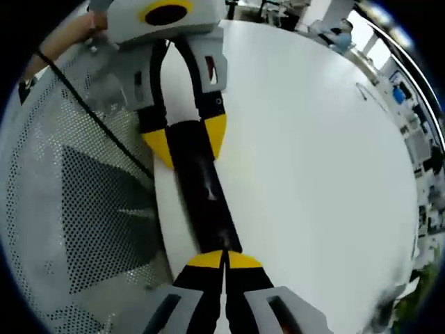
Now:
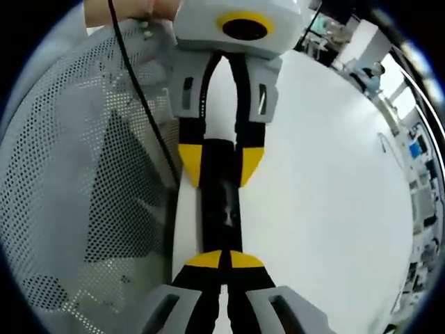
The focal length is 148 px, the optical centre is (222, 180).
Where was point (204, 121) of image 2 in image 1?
[159, 107]
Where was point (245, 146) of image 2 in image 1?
[206, 118]
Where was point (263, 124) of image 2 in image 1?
[218, 92]
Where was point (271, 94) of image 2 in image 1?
[219, 62]
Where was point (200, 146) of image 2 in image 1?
[163, 130]
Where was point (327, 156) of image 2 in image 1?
[302, 113]
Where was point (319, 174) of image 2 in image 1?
[297, 132]
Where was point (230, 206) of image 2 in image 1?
[209, 180]
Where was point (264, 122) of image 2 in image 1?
[219, 90]
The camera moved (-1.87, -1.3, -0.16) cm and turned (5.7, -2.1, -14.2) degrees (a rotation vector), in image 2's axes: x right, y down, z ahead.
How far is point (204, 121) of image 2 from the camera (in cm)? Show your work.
Match in image 1: (159, 107)
Lens distortion: too large to triangulate
Depth ≈ 11.5 cm
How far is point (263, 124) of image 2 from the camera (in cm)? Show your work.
Match in image 1: (218, 92)
Lens distortion: too large to triangulate
Depth ≈ 11.8 cm
